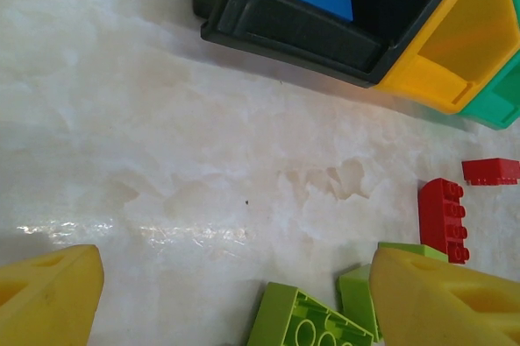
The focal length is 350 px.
In 'the red lego at pixel (441, 210) is ___ the camera than the green lego at pixel (290, 319)', which phrase, farther from or closer to, would make the sentence right?
(A) closer to
(B) farther from
Answer:
B
From the camera's view, is the claim 'the green lego at pixel (290, 319) is not right of the red lego at pixel (441, 210)' mistaken?
(A) yes
(B) no
Answer:
B
If the picture were rotated 90 degrees to the right, would the red lego at pixel (441, 210) sit below or above the green lego at pixel (290, 319)?
(A) below
(B) above
Answer:
A
Moving straight at a fixed speed, which of the green lego at pixel (290, 319) or the red lego at pixel (441, 210) would take the camera fewer seconds to touch?
(A) the red lego
(B) the green lego
Answer:
B
